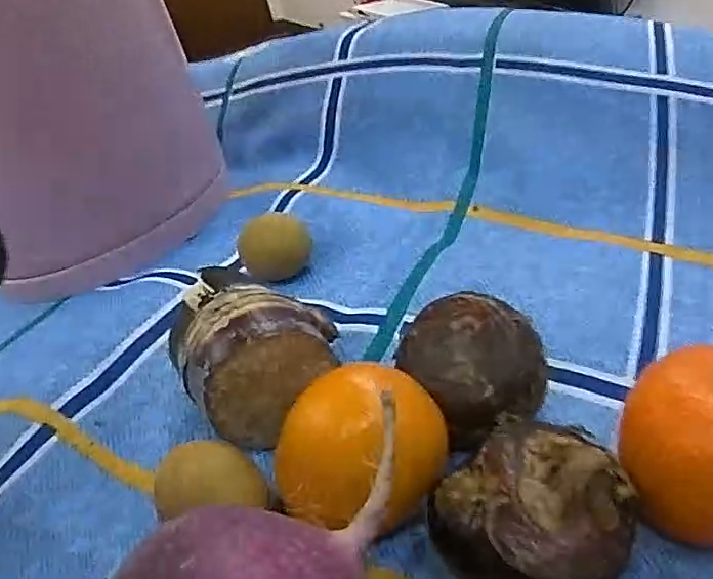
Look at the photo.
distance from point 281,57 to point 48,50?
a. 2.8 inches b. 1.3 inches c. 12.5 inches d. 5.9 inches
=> d.
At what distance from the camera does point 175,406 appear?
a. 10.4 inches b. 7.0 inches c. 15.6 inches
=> b.
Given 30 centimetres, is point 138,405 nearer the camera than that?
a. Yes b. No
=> a.
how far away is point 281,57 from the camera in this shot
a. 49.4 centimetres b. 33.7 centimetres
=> b.
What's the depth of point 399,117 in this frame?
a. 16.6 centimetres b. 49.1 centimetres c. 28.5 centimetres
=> c.
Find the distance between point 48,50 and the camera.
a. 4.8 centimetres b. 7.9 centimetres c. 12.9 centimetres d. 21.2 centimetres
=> d.
